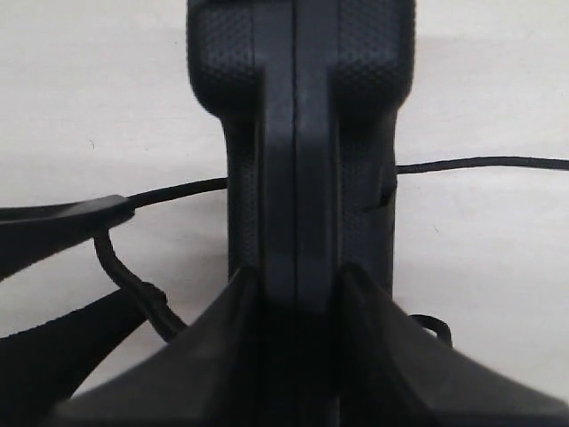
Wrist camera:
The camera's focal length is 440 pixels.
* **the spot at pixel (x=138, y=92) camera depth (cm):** 32.8
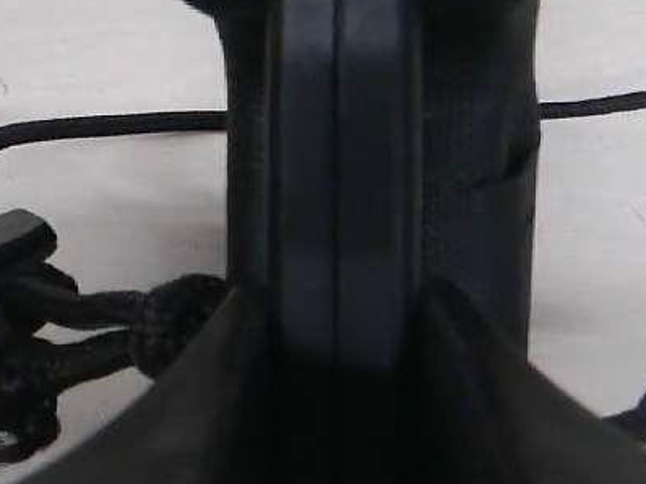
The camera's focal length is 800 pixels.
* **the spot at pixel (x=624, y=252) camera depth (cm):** 31.0
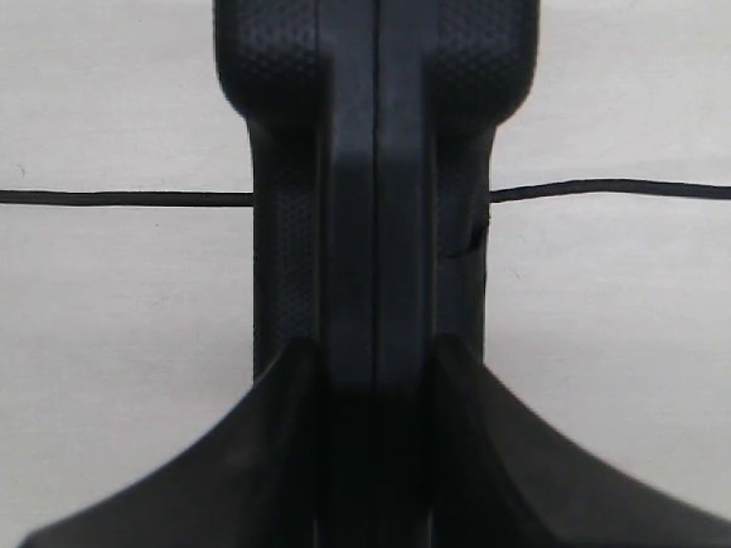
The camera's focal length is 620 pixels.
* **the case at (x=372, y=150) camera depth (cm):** 10.7
